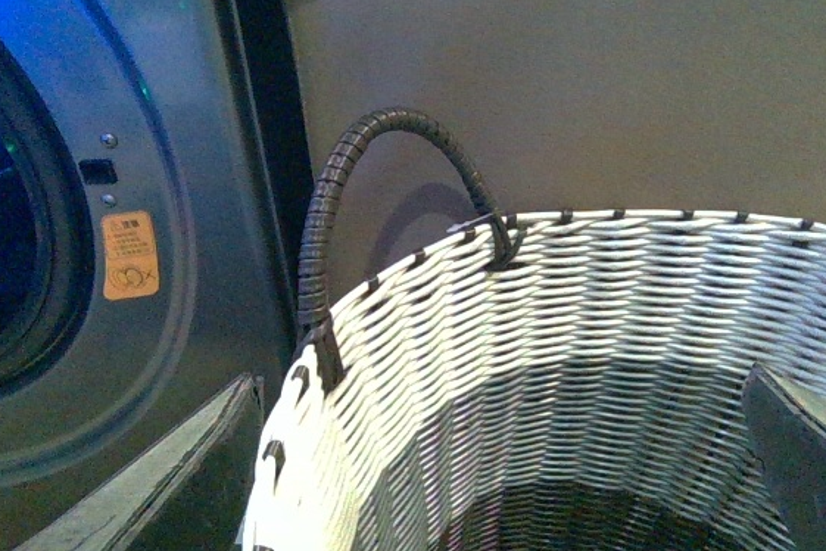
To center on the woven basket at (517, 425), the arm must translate right.
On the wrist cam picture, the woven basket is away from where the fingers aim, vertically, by 0.252 m down.
